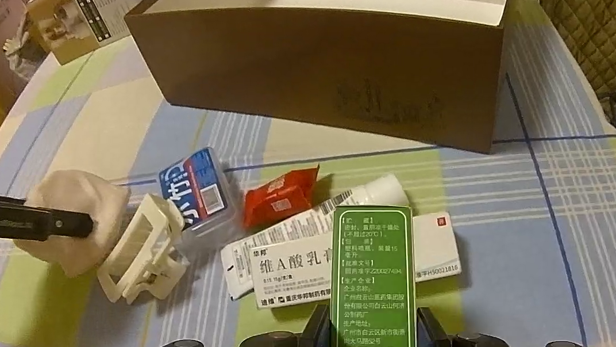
A gripper closing on the red packet needs an opening of about 1.1 inches.
The camera is separated from the cloth at pixel <563, 243> by 10.9 inches.
